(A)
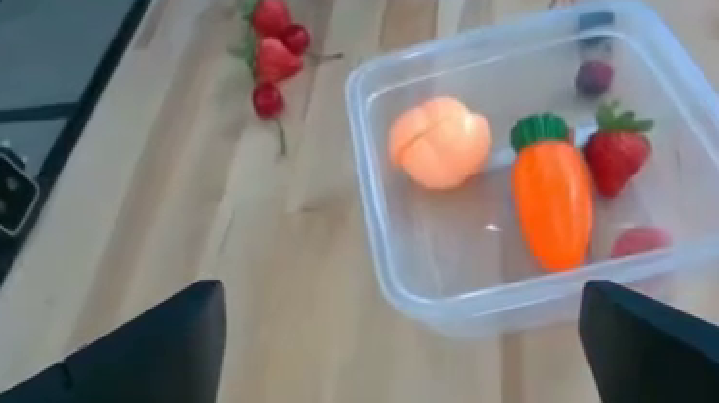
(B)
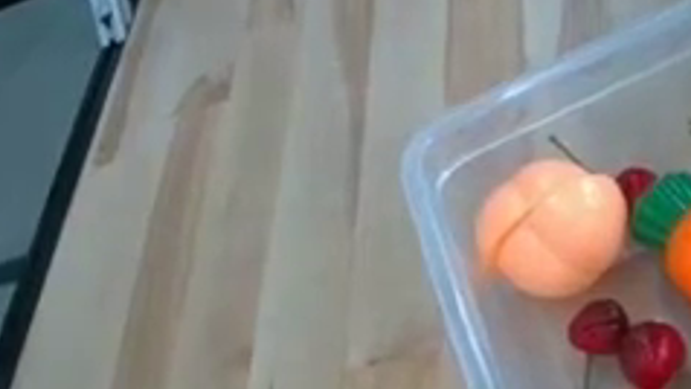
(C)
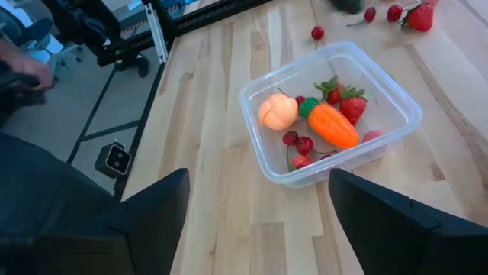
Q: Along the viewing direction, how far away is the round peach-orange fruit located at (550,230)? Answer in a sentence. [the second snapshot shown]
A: The estimated depth of the round peach-orange fruit located at (550,230) from the camera is 33.6 cm.
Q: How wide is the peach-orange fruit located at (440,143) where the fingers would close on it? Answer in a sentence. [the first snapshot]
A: Width-wise, the peach-orange fruit located at (440,143) comes in at 5.4 cm.
